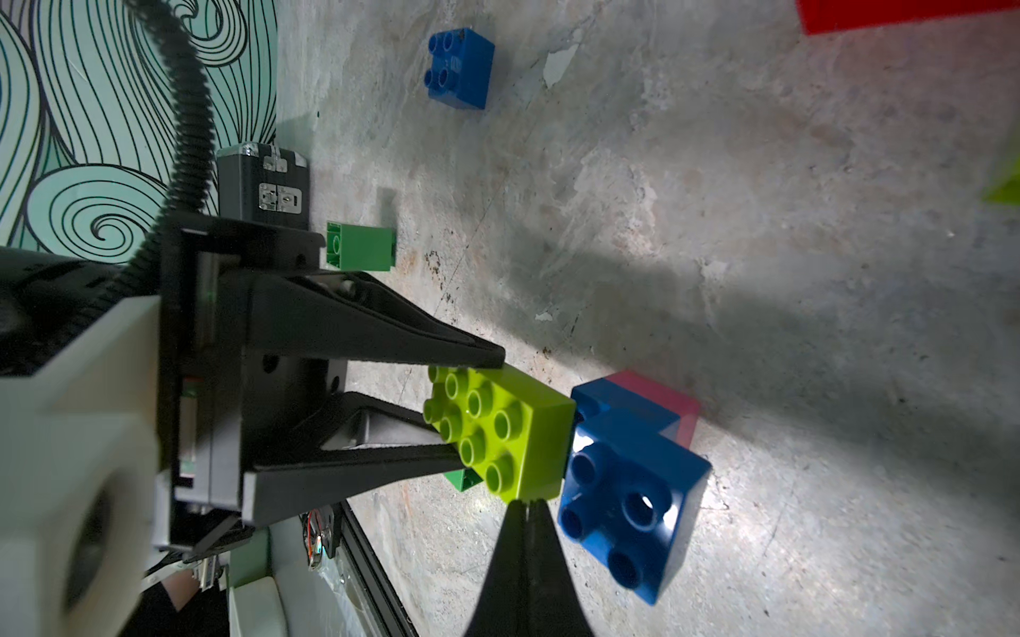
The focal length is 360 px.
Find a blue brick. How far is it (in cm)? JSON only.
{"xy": [462, 51], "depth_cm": 19.2}
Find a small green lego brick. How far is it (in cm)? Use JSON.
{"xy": [494, 412], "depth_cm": 11.6}
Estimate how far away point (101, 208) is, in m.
0.486
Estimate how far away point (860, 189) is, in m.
0.101
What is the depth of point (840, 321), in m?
0.105
